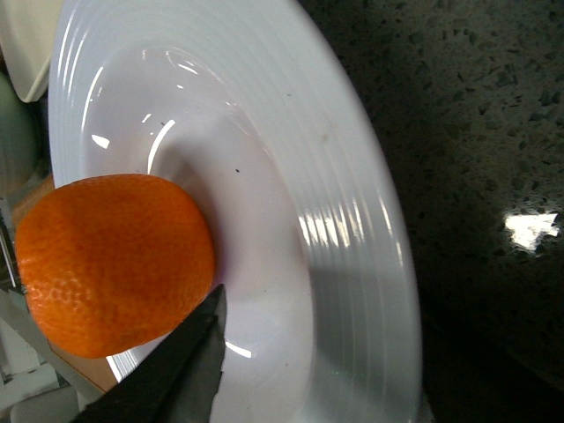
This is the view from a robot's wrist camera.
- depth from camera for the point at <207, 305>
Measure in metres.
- 0.089 metres
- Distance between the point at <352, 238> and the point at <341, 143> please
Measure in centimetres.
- 1.9 centimetres
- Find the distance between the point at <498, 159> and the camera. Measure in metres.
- 0.077 metres
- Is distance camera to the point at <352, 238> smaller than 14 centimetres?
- yep
